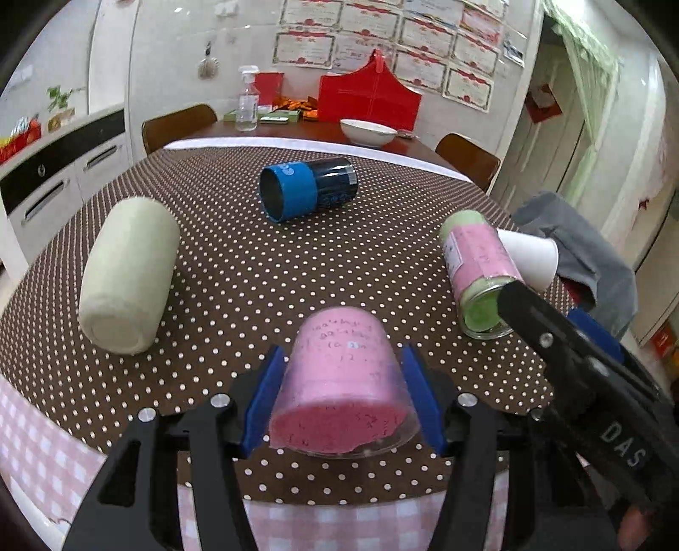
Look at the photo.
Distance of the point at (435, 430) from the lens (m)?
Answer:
about 0.068 meters
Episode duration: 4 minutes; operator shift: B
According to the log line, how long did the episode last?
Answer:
4 minutes
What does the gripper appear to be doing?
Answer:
Grasping a cup
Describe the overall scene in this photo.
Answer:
A gripper with blue-lined fingers reaches over a table in a home, where several cups and similar containers lie on a patterned tablecloth. Behind them are a white bowl, a clear bottle and a red holder, with chairs around the table. Certificates hang on the pale wall, and a doorway with a light green curtain is on the right.
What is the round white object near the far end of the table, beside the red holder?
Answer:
A bowl
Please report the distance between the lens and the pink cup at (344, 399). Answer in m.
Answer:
about 0.089 meters
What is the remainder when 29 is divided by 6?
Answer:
The remainder is 5.
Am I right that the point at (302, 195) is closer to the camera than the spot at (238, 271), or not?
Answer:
no
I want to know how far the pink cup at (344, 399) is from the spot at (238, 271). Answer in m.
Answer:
about 0.178 meters
